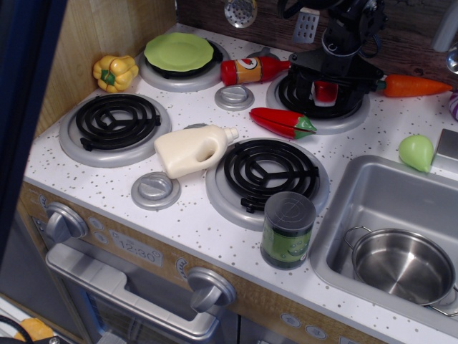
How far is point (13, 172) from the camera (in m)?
0.165
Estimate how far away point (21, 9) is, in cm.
13.9
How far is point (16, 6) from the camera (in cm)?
13.7
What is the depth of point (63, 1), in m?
0.149
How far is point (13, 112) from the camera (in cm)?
15.4
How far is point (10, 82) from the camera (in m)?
0.147
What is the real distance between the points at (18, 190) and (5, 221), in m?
0.014
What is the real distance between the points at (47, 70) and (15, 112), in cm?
1.9
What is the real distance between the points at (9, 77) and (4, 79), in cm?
0.2
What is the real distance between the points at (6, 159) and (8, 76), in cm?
3.2
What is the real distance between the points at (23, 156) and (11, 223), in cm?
3.0
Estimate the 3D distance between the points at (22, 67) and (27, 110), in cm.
1.6
